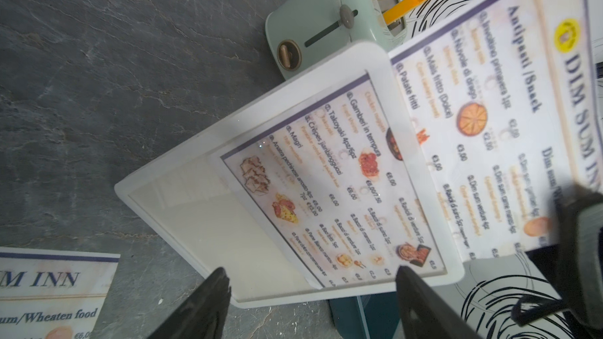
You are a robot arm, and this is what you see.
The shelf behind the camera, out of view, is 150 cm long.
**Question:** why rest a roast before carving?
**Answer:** so it keeps its juices

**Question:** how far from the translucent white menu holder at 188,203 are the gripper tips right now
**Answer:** Distance from the fingertips to the translucent white menu holder at 188,203: 11.0 cm.

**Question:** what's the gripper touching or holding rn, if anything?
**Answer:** Its dark fingertips are at the lower edge of the white-framed board, but a firm grip isn't clear.

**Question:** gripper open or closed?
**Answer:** open, fingertips apart

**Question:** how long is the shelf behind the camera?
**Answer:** The shelf is 150 cm long.

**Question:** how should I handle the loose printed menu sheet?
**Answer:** pinch lightly by an edge, don't crease it

